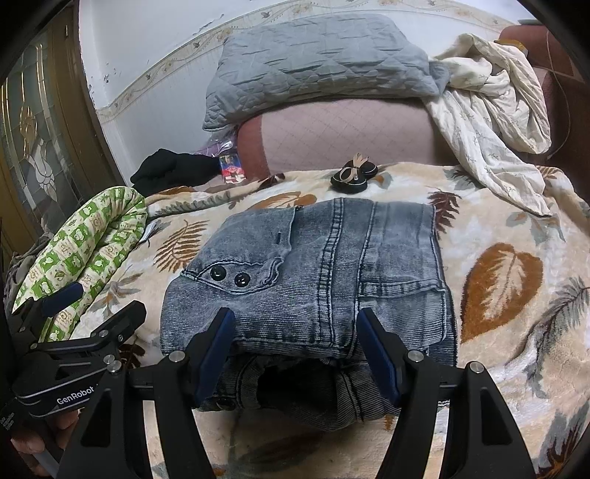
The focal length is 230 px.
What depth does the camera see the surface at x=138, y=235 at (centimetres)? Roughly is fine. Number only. 44
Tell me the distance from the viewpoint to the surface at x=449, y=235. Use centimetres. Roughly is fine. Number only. 25
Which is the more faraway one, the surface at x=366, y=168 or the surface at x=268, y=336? surface at x=366, y=168
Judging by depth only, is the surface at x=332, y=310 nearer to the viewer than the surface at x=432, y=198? yes
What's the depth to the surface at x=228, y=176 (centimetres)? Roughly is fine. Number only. 59
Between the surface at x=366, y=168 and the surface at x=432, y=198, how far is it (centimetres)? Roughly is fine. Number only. 14
